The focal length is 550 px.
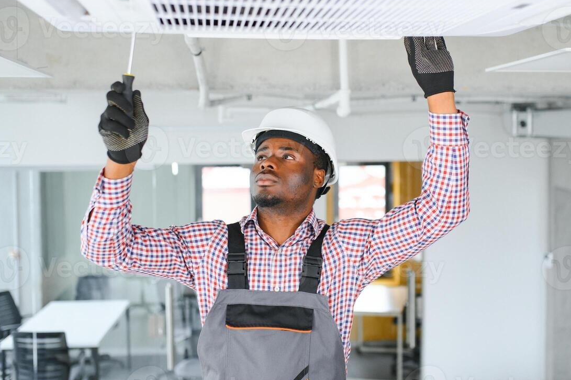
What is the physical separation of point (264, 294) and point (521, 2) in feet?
3.54

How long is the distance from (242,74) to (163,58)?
0.45m

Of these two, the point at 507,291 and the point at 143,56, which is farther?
the point at 507,291

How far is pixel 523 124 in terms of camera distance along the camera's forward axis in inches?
177

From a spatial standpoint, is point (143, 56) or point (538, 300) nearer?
point (143, 56)

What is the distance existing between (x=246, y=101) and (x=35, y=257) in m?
2.33

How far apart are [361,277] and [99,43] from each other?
2.16m

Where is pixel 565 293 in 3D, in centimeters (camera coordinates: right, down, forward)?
(246, 91, 473)

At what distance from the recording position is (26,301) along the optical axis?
5.01m

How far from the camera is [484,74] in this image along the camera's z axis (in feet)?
10.2

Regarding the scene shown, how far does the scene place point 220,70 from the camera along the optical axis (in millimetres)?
3137

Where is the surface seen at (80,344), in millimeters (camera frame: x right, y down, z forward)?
(-1728, 1303, 4858)

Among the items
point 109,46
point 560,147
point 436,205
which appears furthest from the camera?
point 560,147

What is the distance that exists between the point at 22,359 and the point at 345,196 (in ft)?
12.8

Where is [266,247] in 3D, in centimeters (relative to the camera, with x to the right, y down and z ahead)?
(-6, 17, 168)

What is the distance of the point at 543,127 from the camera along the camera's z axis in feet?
13.4

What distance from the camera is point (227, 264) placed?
5.33 ft

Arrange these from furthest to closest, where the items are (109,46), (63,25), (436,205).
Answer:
(109,46) → (436,205) → (63,25)

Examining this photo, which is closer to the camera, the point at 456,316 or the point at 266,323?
the point at 266,323

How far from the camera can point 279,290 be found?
1.64 m

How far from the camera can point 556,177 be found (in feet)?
15.3

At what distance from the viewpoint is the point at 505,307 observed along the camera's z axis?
194 inches

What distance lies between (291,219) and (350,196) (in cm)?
535
